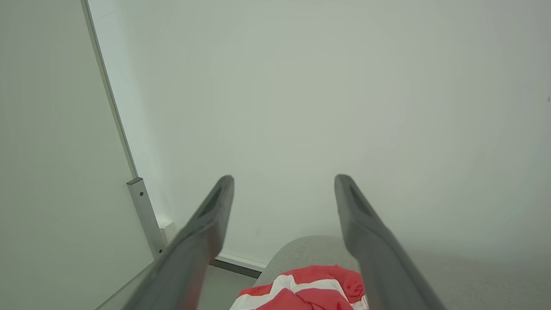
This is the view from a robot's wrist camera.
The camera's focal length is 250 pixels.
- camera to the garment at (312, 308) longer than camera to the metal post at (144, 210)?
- No
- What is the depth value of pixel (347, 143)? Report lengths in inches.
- 22.9 in
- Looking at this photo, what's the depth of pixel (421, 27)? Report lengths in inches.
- 18.6 in
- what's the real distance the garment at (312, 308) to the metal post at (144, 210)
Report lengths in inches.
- 28.2 in
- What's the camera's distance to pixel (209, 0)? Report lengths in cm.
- 64.8 cm
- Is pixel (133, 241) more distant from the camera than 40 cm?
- Yes
